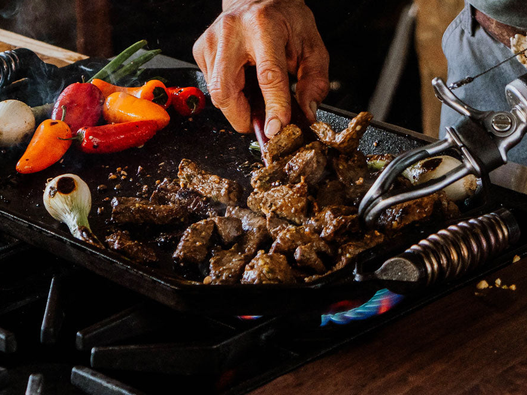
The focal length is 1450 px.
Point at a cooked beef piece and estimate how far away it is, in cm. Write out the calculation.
Pixel: (417, 212)
Edge pixels: (377, 222), (455, 203)
Span in pixels = sqrt((455 - 377)^2 + (222 - 203)^2) = 80 px
Real span ≈ 5.9 cm
Distance from the camera = focal length * real span / span in pixels = 1450 * 5.9 / 80 = 106.9 cm
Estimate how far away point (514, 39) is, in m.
1.268
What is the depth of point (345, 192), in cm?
113.2
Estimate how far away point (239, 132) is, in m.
1.248
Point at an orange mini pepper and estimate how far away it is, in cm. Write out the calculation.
Pixel: (138, 91)
Edge pixels: (90, 82), (169, 94)
Span in pixels = sqrt((169 - 90)^2 + (94 - 82)^2) = 80 px
Real span ≈ 7.0 cm
Distance from the camera = focal length * real span / span in pixels = 1450 * 7.0 / 80 = 126.9 cm
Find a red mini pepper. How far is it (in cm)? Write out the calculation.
Pixel: (115, 136)
Edge pixels: (75, 142), (157, 130)
Span in pixels = sqrt((157 - 75)^2 + (142 - 130)^2) = 83 px
Real span ≈ 6.9 cm
Distance from the camera = focal length * real span / span in pixels = 1450 * 6.9 / 83 = 120.5 cm
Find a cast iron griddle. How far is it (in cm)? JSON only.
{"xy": [105, 181], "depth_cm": 119.2}
